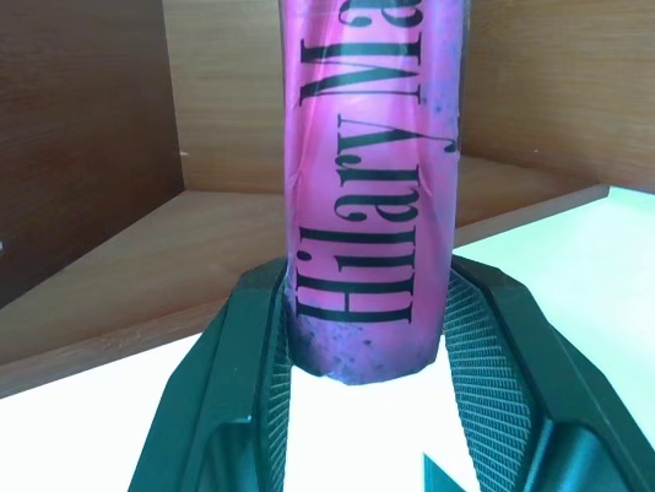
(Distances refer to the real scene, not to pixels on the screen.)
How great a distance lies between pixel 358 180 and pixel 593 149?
0.730ft

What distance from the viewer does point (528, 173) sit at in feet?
0.88

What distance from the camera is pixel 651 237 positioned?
0.24 m

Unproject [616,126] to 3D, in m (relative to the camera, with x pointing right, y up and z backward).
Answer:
(0.141, 0.058, -0.234)

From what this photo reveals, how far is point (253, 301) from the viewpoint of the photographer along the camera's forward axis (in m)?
0.08

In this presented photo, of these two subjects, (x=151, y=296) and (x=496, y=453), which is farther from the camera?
(x=151, y=296)

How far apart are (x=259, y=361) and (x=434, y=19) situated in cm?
5.4

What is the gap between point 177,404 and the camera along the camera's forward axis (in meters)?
0.06

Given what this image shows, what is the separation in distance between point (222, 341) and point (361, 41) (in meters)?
0.05

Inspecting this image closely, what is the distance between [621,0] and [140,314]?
246mm

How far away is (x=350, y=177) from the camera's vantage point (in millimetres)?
70

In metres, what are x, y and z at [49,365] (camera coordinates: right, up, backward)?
(-0.070, -0.030, -0.120)

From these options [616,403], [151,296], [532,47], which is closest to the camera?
[616,403]

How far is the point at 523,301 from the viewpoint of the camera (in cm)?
7.8

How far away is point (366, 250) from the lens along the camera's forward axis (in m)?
0.07

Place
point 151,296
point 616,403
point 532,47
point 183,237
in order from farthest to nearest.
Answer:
point 532,47
point 183,237
point 151,296
point 616,403

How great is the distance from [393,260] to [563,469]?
3.5cm

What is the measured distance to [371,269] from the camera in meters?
0.07

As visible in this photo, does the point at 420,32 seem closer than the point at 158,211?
Yes

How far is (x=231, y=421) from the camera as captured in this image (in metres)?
0.06

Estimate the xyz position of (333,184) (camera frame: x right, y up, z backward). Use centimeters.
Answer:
(0.1, 0.9, -7.1)
